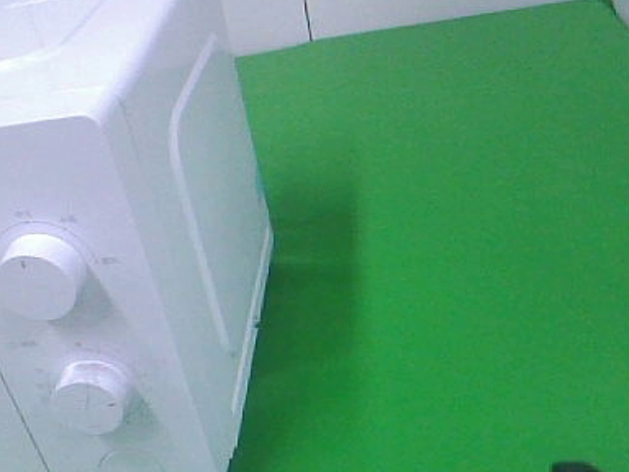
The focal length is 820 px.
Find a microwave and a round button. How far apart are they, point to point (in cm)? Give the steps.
Microwave: pixel (27, 222), depth ≈ 35.4 cm
Round button: pixel (38, 279), depth ≈ 35.9 cm
Difference across the image ≈ 2.5 cm
Depth difference = 35.9 - 35.4 = 0.5 cm
Distance = √(difference across the image² + depth difference²) = √(2.5² + 0.5²) = 2.5 cm
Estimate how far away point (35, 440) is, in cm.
43.8
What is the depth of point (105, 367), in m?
0.40
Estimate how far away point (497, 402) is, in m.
0.49
